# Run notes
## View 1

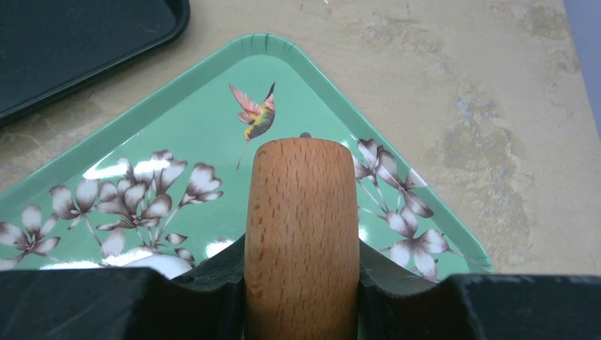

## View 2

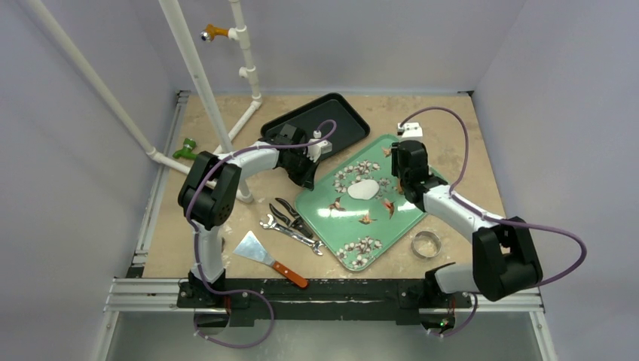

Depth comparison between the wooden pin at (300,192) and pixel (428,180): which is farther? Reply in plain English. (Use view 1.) It's pixel (428,180).
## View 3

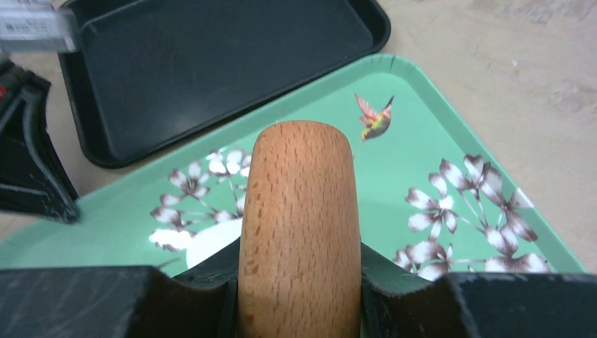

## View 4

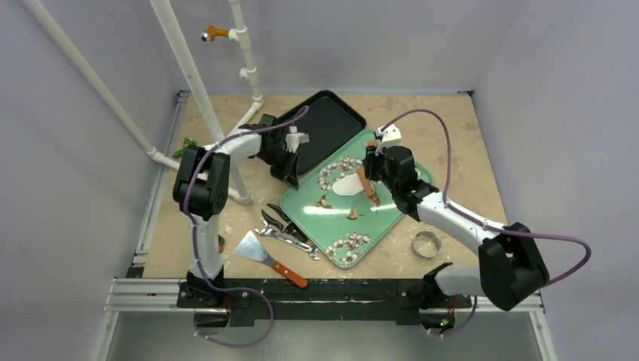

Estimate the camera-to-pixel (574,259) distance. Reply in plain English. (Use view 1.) About 11.2 inches.
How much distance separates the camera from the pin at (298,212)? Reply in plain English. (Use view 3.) Around 3.2 inches.
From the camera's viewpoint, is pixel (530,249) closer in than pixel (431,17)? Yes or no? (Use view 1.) Yes.
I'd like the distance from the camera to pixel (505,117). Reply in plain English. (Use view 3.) Maybe 12.0 inches.
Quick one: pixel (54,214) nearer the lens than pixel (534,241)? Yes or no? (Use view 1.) Yes.
